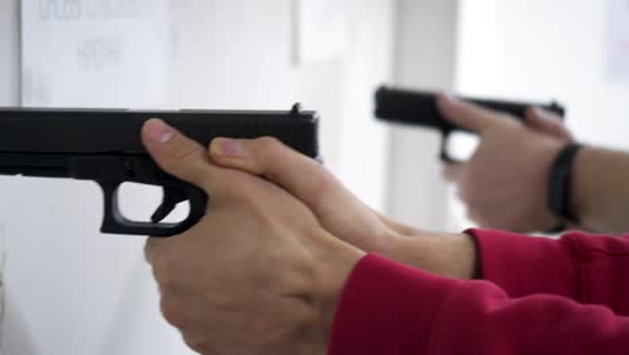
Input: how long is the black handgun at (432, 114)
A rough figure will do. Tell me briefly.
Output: The span of the black handgun at (432, 114) along its longest direction is 17 cm.
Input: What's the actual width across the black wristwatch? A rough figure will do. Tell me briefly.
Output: The real-world width of the black wristwatch is close to 2 cm.
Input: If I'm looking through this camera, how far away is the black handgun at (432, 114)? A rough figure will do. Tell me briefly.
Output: In camera coordinates, the black handgun at (432, 114) has a depth of 103 cm.
